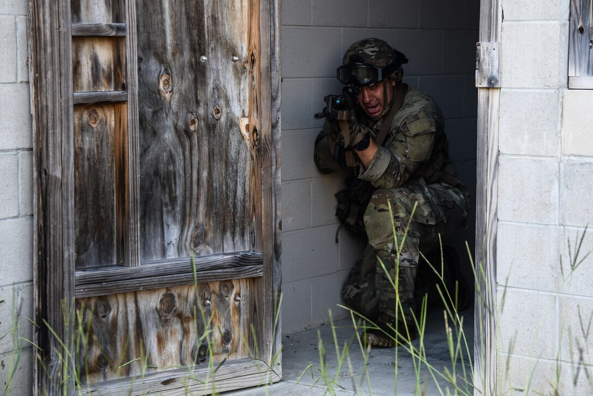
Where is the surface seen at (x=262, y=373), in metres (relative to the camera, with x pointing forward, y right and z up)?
(3.20, -0.14, -0.74)

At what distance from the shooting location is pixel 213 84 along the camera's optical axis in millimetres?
3076

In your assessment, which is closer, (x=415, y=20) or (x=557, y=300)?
(x=557, y=300)

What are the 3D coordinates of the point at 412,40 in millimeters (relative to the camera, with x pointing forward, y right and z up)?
(4867, 746, 1017)

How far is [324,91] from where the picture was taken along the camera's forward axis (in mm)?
4316

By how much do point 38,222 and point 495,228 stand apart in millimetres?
1655

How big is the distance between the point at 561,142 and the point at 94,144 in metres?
1.68

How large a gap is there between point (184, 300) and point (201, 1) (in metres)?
1.19

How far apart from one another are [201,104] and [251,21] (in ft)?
1.33

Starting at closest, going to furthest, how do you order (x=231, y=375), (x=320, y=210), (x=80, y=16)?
1. (x=80, y=16)
2. (x=231, y=375)
3. (x=320, y=210)

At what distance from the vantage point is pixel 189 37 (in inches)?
118

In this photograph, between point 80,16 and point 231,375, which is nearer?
point 80,16

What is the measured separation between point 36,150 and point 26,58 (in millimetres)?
313

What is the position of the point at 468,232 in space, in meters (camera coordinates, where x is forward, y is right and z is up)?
(5.30, 1.21, -0.24)

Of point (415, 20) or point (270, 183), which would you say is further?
point (415, 20)

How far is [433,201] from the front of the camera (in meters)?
4.27

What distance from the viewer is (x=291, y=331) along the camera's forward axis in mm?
4238

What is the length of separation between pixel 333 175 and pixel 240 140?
1.37m

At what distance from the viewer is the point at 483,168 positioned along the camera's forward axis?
2.86 m

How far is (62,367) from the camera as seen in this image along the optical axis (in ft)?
8.72

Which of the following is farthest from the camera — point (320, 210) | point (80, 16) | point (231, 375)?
point (320, 210)

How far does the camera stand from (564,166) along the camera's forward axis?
8.82ft

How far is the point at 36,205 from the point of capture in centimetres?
259
